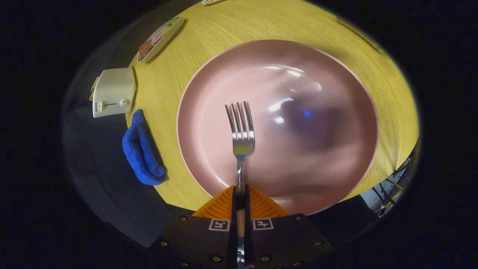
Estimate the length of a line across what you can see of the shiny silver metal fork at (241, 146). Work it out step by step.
Physical span ~ 2.2 cm
Opposite edges: (232, 148), (254, 145)
Apparent span = sqrt((254 - 232)**2 + (148 - 145)**2) = 22 px
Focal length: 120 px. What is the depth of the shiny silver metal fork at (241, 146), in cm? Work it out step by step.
Depth = focal length * physical span / apparent span = 120 * 2.2 / 22 = 12.0 cm
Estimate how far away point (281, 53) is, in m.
0.077
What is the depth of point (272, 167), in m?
0.121
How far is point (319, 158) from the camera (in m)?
0.098
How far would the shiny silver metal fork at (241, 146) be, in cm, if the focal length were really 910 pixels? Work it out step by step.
Depth = focal length * physical span / apparent span = 910 * 2.2 / 22 = 91.0 cm
